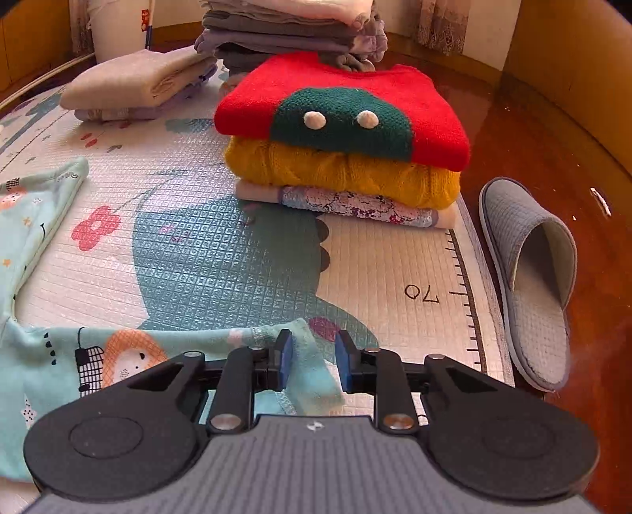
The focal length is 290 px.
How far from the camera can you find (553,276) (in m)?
0.241

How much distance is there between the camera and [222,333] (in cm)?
16.3

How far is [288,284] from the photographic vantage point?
8.30 inches

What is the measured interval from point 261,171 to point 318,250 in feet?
0.258

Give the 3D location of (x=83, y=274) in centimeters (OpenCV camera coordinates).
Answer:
(-19.4, 0.7, 19.5)

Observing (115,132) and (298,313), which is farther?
(115,132)

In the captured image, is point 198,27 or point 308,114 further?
point 198,27

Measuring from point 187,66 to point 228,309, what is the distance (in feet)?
1.368

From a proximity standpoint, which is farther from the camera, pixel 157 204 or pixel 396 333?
pixel 157 204

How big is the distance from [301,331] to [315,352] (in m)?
0.016

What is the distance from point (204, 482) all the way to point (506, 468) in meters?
0.052

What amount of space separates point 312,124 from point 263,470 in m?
0.189

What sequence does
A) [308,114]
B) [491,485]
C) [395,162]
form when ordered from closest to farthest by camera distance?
[491,485] → [308,114] → [395,162]

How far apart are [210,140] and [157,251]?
190mm

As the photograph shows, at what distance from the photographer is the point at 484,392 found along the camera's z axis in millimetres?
59

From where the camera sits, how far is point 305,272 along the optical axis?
0.719 feet

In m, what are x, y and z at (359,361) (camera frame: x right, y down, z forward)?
(0.017, 0.034, 0.100)

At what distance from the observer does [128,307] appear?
0.603 feet

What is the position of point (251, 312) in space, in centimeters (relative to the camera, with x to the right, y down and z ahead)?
(-4.0, 3.1, 19.4)

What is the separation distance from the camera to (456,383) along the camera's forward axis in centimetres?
7.3

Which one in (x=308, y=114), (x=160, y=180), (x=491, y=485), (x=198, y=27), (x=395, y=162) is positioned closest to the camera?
(x=491, y=485)

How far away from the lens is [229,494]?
0.034 meters

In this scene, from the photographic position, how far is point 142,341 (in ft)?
0.519
